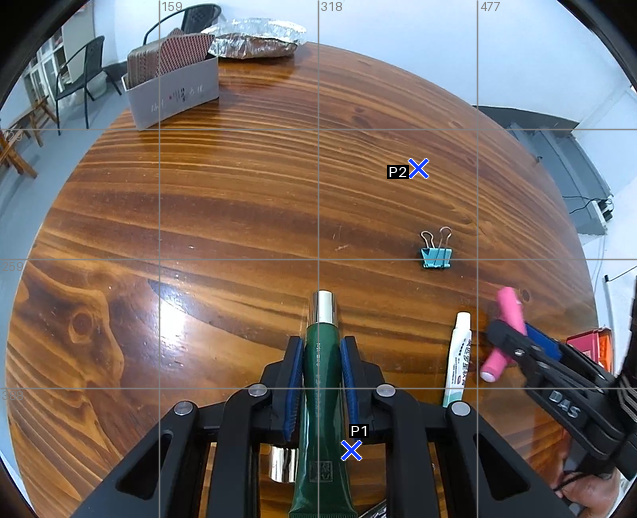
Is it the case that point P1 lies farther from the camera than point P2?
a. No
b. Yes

a. No

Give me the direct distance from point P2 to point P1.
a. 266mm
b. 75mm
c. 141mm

a. 266mm

